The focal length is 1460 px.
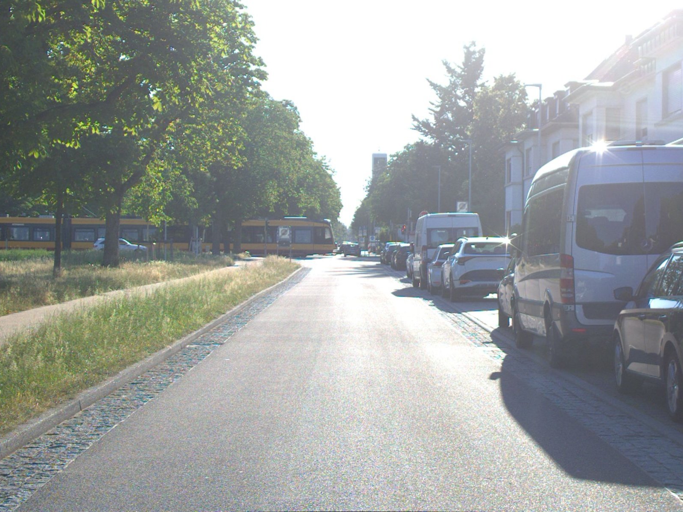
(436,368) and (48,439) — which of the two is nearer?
(48,439)

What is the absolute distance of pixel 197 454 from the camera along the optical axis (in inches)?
395

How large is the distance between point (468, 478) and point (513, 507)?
0.90 meters

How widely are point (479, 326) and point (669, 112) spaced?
17457 mm

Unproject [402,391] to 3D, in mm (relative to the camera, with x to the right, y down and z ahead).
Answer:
(598, 1326, 14422)

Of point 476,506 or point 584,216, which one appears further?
point 584,216

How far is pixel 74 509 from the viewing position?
8.01m

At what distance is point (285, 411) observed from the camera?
1256 cm

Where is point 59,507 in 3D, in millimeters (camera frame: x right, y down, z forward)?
(-1565, 1384, 8123)

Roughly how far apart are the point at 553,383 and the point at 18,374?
587 centimetres

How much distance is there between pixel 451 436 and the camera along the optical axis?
1106 cm

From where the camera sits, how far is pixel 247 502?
8197 millimetres

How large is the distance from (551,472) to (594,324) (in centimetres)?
747

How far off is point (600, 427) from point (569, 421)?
0.30m

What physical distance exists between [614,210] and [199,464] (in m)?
8.43

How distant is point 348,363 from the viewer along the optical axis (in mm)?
17876

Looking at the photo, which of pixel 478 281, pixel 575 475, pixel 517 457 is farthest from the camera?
pixel 478 281

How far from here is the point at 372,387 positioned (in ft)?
48.5

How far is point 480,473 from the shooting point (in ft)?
31.1

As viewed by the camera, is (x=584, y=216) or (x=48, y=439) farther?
(x=584, y=216)

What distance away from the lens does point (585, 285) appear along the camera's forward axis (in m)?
16.7

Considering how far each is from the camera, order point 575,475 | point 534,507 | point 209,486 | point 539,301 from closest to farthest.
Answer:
point 534,507, point 209,486, point 575,475, point 539,301

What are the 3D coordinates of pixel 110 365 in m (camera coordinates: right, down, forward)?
(-2.55, 1.19, 16.18)
